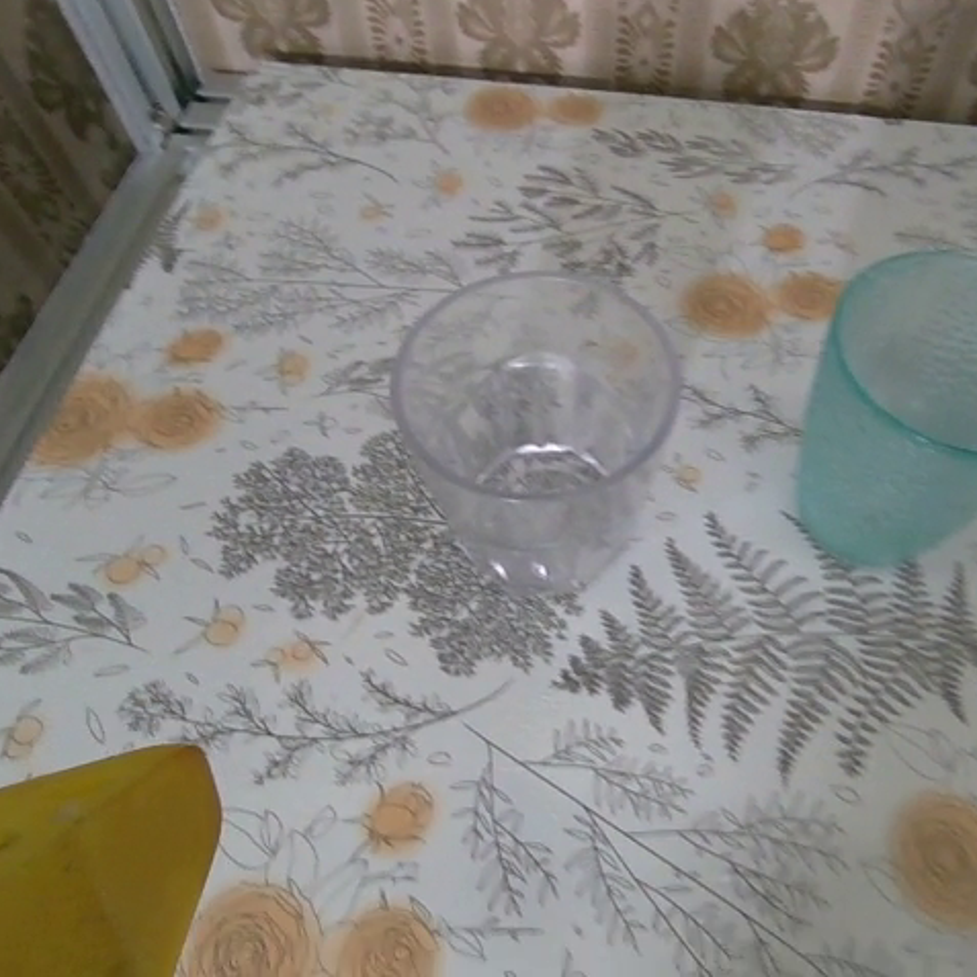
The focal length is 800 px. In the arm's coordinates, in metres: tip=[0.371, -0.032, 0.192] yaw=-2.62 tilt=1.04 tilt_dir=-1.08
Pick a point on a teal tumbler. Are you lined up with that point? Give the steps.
Teal tumbler: at (961, 373)
Going straight down, the gripper lands at: (583, 918)
Gap right in the image ≈ 0.127 m
Gap up in the image ≈ 0.159 m
Image right, in the arm's axes = (cos(yaw), sin(yaw)) = (cos(-2.62), sin(-2.62)) = (-0.867, -0.498)
Image up, in the arm's axes = (-sin(yaw), cos(yaw)) = (0.498, -0.867)
Move = gap right × image right + gap up × image up = 0.127 × (-0.867, -0.498) + 0.159 × (0.498, -0.867) = (-0.031, -0.201) m
New position = tip + move = (0.371, -0.032) + (-0.031, -0.201) = (0.340, -0.233) m
Distance to move = √((-0.031)² + (-0.201)²) = 0.203 m
Lined up (within 0.02 m)? 0.203 ≥ 0.02, so no
